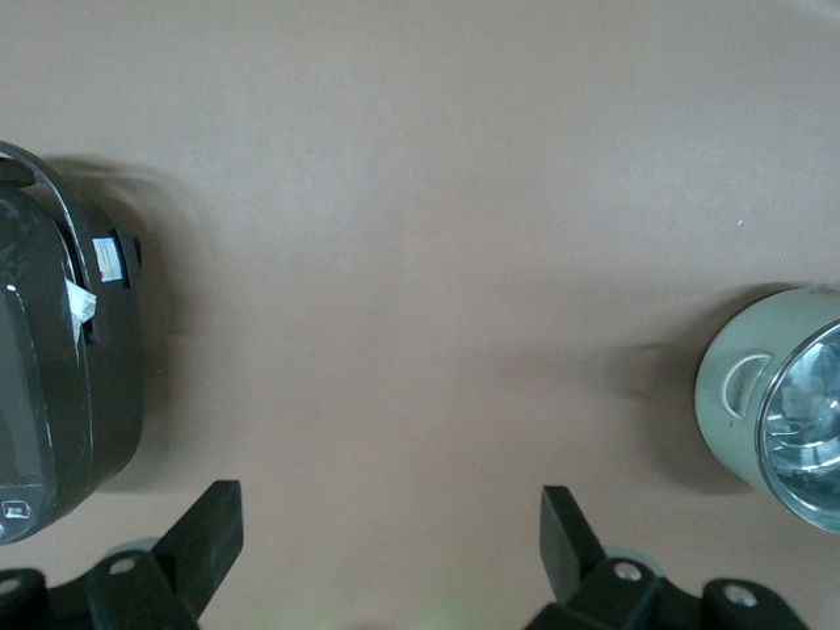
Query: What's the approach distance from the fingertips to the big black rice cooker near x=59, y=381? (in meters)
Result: 0.295
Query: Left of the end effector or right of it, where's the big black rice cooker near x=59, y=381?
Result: left
